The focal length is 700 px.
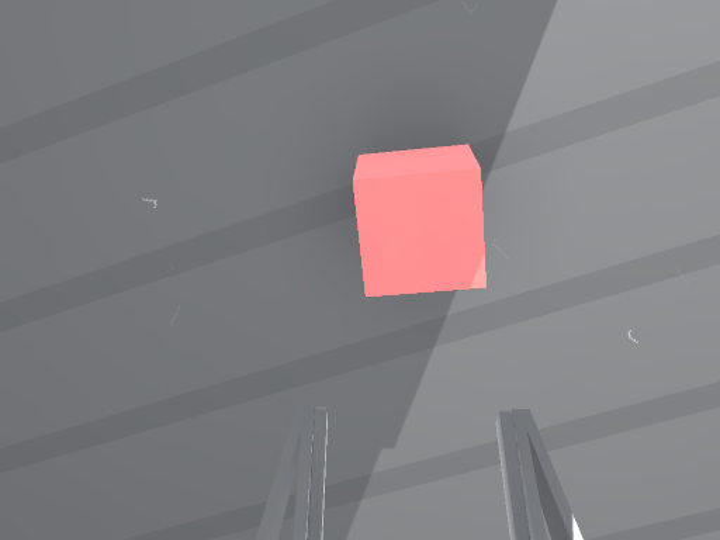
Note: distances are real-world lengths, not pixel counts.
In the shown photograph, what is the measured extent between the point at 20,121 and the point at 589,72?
199mm

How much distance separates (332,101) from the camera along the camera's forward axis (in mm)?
242

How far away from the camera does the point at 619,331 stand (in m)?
0.27

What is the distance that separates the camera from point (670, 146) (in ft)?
0.80

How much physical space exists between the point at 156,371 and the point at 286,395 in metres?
0.05

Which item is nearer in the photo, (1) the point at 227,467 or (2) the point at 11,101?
(2) the point at 11,101

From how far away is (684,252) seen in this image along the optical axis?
255 mm

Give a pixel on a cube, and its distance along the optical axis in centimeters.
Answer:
(419,221), 21.6 centimeters

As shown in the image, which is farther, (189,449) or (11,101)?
(189,449)

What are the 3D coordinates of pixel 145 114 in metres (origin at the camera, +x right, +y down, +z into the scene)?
(-0.075, -0.055, 0.247)

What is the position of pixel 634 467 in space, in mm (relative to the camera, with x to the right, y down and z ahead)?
(113, 81, 288)

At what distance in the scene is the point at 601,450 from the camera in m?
0.29

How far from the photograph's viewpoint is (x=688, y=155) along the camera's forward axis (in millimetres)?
243

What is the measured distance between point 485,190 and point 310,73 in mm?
74

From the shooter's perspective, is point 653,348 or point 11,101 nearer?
point 11,101

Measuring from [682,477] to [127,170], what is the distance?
25.1 centimetres

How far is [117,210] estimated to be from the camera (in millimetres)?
260

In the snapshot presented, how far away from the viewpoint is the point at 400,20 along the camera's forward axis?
232 mm
